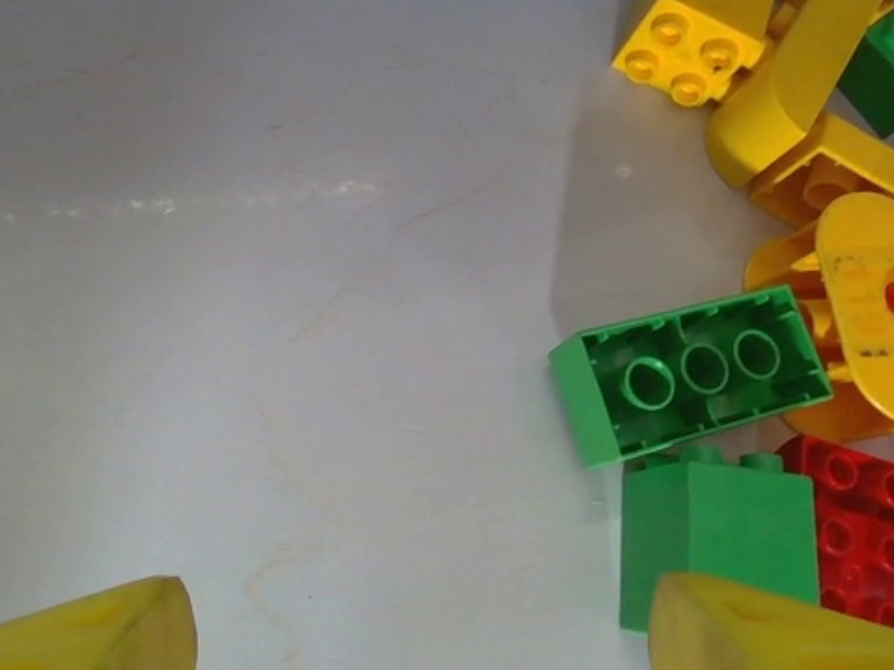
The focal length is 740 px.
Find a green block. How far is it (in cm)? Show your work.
Pixel: (676, 377)
Endpoints: (565, 407), (809, 333)
Size in pixels = √((809 - 565)² + (407 - 333)²) = 255 px
Physical size ≈ 6.7 cm
Distance from the camera = focal length × physical size / size in pixels = 740 × 6.7 / 255 = 19.4 cm
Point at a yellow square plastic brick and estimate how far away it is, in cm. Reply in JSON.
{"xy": [704, 0], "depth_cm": 20.4}
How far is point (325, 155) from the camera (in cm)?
20.1
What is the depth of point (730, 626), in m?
0.07
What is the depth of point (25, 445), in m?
0.17
